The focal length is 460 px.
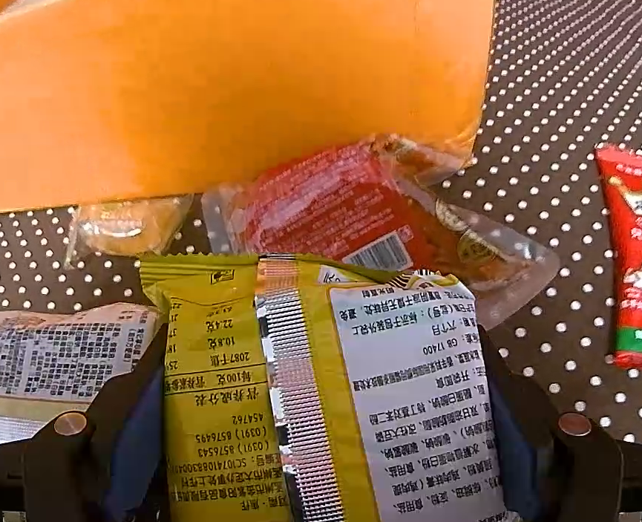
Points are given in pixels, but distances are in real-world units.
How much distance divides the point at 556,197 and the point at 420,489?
16.5cm

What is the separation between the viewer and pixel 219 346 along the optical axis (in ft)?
0.32

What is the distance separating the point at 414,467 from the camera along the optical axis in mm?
83

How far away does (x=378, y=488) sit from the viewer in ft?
0.27

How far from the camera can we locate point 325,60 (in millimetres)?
165

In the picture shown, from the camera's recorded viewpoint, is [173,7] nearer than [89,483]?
No

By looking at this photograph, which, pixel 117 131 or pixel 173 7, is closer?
pixel 173 7

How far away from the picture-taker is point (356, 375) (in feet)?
0.30

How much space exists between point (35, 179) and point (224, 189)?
4.57 inches

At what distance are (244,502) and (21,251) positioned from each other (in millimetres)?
210

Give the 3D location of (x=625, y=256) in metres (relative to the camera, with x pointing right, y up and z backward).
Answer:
(0.126, -0.001, -0.160)

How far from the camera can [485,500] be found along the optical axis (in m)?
0.08

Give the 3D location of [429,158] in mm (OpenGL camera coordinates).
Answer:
(43, 40, -172)

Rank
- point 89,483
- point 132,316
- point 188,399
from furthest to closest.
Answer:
point 132,316, point 188,399, point 89,483

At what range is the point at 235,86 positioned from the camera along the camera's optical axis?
0.568 feet

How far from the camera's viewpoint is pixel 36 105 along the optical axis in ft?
0.57

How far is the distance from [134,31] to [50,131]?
0.250 ft

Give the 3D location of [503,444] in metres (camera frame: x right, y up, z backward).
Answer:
(0.035, -0.037, -0.080)

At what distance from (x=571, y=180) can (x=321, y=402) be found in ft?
0.59

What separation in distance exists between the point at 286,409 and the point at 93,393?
59mm

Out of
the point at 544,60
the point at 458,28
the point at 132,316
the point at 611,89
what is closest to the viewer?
the point at 132,316

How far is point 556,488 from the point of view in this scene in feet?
0.21

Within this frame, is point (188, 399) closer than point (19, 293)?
Yes
